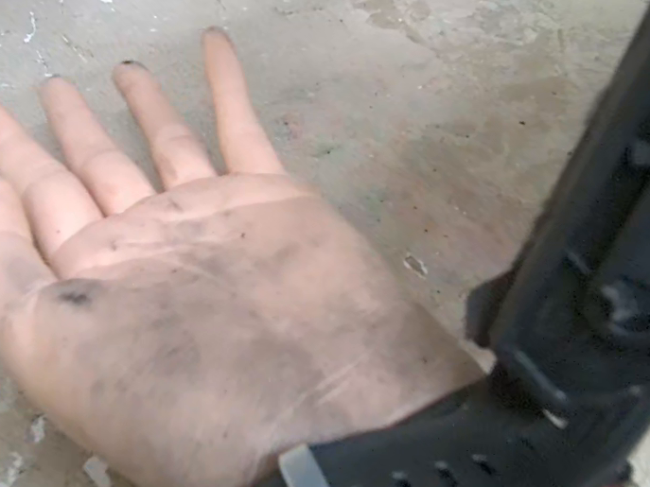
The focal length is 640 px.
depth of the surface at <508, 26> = 36.3 cm.
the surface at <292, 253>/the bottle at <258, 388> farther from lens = Bottle not found.
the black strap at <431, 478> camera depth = 9.4 cm.
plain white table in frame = 0.
